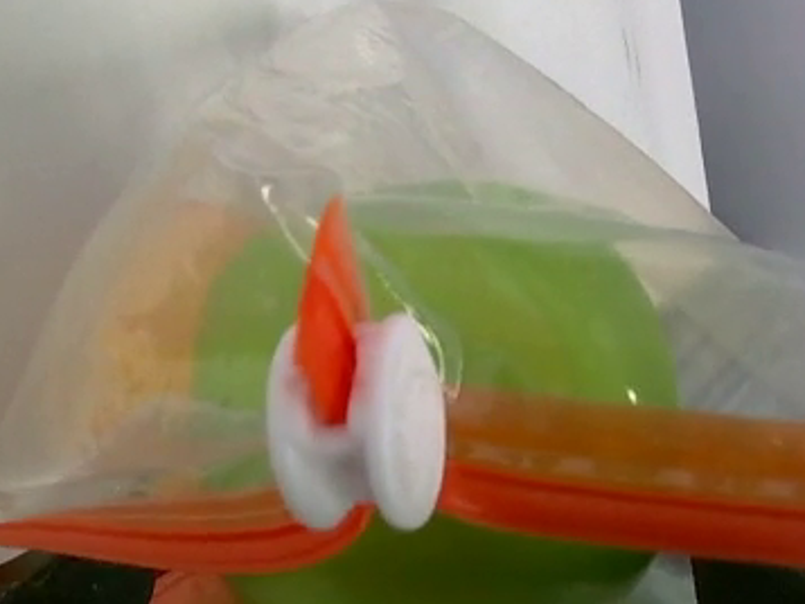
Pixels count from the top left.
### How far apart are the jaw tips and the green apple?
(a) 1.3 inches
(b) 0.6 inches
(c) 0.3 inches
(a) 1.3 inches

